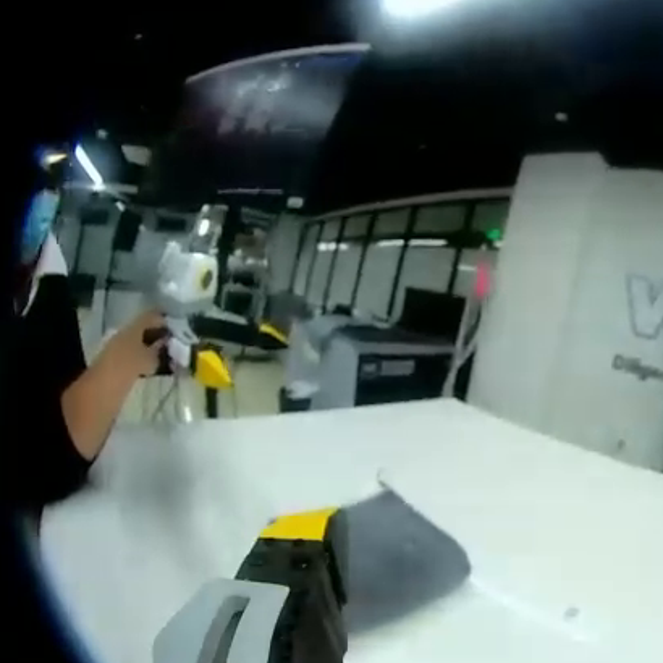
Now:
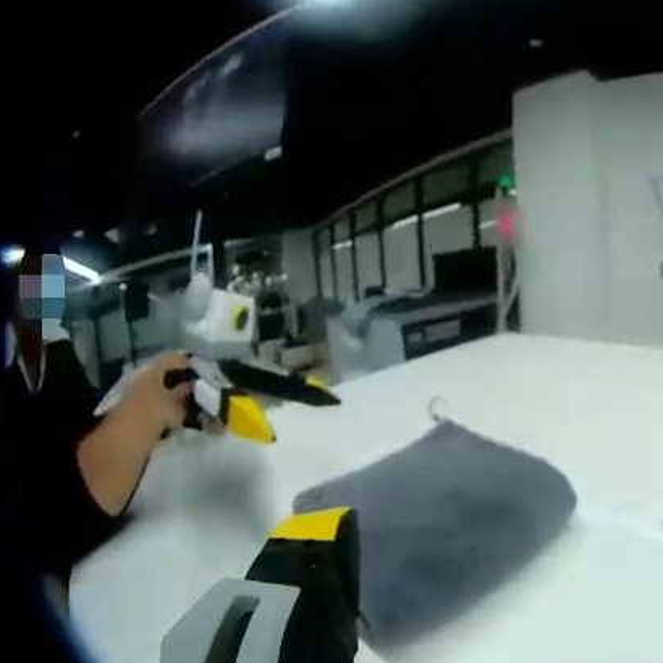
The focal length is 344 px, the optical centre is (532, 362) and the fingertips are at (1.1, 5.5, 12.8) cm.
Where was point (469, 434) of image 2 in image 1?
[404, 504]
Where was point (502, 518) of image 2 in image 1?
[414, 572]
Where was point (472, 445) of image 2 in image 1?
[405, 514]
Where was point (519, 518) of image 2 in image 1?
[428, 575]
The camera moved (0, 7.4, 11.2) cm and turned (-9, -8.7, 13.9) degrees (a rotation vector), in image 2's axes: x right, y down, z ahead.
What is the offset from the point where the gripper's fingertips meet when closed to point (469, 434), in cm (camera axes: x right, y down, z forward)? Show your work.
Same point in image 1: (404, 504)
Lens distortion: too large to triangulate
Depth ≈ 31.0 cm
Right of the camera ≈ -5.8 cm
Down from the camera ≈ 6.6 cm
Offset = (right, down, depth) - fingertips = (-5.8, 6.6, 31.0) - (1.1, 5.5, 12.8) = (-6.9, 1.1, 18.2) cm
Between the fingers? no
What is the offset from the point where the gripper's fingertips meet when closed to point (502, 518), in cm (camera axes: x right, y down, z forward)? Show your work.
Same point in image 1: (414, 572)
Lens distortion: too large to triangulate
Depth ≈ 20.8 cm
Right of the camera ≈ -2.0 cm
Down from the camera ≈ 10.2 cm
Offset = (right, down, depth) - fingertips = (-2.0, 10.2, 20.8) - (1.1, 5.5, 12.8) = (-3.1, 4.7, 8.0) cm
Between the fingers? no
